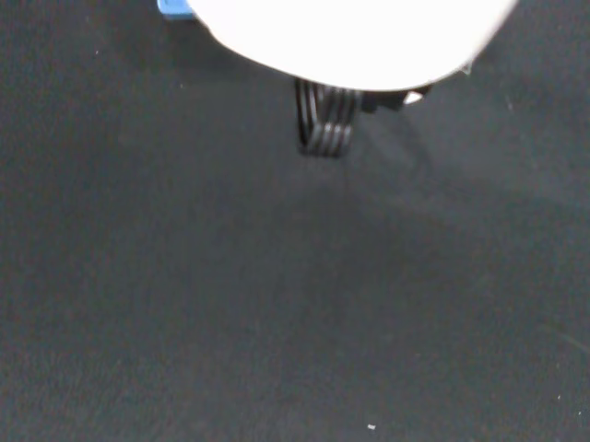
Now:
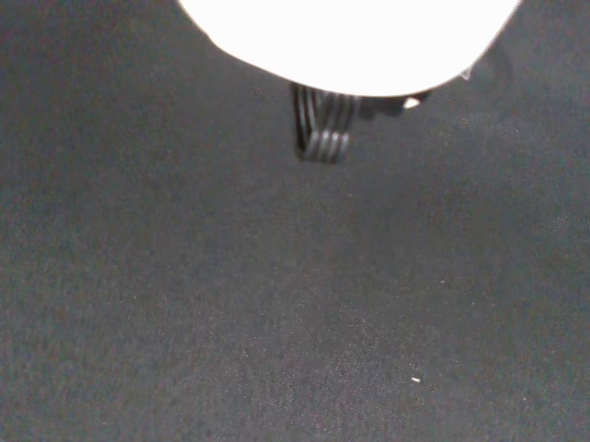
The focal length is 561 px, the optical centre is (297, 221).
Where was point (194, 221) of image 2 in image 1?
[171, 290]
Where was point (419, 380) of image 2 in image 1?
[375, 427]
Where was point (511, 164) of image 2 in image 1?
[439, 231]
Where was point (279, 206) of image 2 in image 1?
[244, 275]
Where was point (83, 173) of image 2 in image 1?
[75, 253]
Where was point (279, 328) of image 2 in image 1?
[247, 384]
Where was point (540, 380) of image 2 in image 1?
[485, 424]
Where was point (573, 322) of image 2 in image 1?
[509, 368]
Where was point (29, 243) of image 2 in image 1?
[26, 316]
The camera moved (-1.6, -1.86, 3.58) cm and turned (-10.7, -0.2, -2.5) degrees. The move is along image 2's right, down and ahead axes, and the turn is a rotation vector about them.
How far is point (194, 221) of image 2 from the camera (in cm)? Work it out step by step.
Match in image 1: (171, 290)
Lens distortion: small
Without the rotation = (171, 290) rotated by (10.7, 0.2, 2.5) degrees = (173, 179)
Shift in y = 179 - 221 = -42 px
Pixels from centre = 179 - 221 = -42 px
Depth = (focal length × move down - pixels from centre × move ahead) / shift = (561 × (-1.86) - (-42) × 3.58) / (-42) = (-1043.46 - (-150.36)) / (-42) = -893.1 / (-42) = 21.3 cm
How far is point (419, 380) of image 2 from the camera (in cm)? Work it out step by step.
Match in image 1: (375, 427)
Lens distortion: small
Without the rotation = (375, 427) rotated by (10.7, 0.2, 2.5) degrees = (367, 318)
Shift in y = 318 - 380 = -62 px
Pixels from centre = 318 - 221 = 97 px
Depth = (focal length × move down - pixels from centre × move ahead) / shift = (561 × (-1.86) - 97 × 3.58) / (-62) = (-1043.46 - 347.26) / (-62) = -1390.72 / (-62) = 22.4 cm
